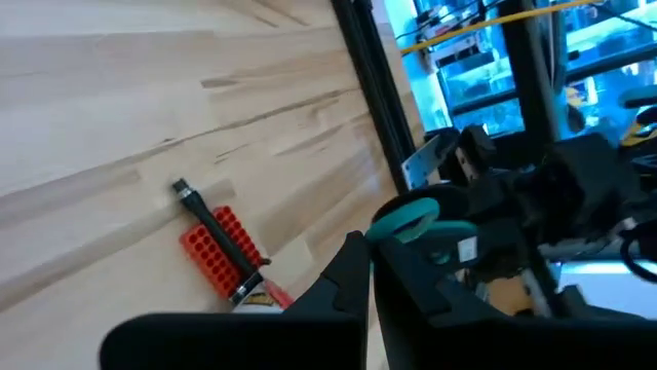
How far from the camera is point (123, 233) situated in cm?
23.1

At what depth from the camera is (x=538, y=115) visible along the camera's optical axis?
76.7cm

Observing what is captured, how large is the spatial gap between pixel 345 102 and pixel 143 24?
26.6 centimetres

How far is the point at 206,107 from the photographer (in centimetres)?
29.7

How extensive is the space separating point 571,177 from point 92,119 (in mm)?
322

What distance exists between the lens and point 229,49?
324mm

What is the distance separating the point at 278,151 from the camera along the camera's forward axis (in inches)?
13.97

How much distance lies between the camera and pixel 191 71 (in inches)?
11.39

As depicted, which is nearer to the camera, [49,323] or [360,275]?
[360,275]

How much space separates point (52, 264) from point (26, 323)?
33 millimetres

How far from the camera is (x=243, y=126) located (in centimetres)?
32.5

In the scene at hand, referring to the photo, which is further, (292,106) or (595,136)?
(292,106)

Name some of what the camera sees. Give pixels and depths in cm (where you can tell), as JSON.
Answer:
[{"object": "black rod", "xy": [225, 243], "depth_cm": 26.8}, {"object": "teal cord", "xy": [406, 218]}]

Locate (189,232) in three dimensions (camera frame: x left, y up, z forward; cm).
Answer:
(10.9, -3.4, 25.4)

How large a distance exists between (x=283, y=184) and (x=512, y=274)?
0.226 m

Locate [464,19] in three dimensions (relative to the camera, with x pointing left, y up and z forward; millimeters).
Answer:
(-1102, 1403, 2733)

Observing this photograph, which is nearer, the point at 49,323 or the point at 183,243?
the point at 49,323

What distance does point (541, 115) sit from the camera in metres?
0.763
